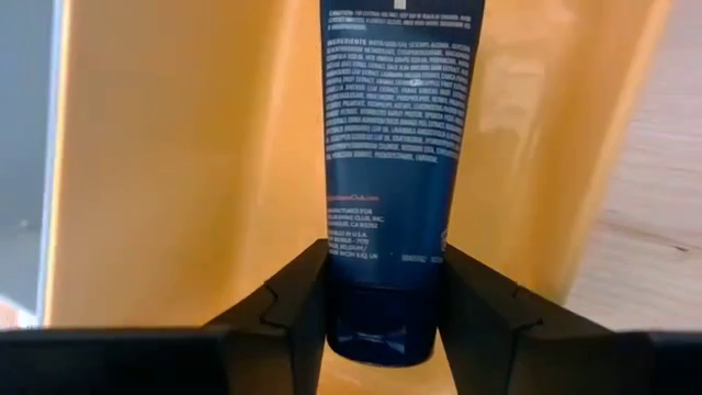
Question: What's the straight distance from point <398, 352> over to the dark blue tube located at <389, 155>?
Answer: Around 47 mm

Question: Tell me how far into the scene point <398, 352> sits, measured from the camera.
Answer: Around 84 mm

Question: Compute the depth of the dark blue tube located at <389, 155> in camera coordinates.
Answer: Around 78 mm

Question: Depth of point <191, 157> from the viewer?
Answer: Around 144 mm

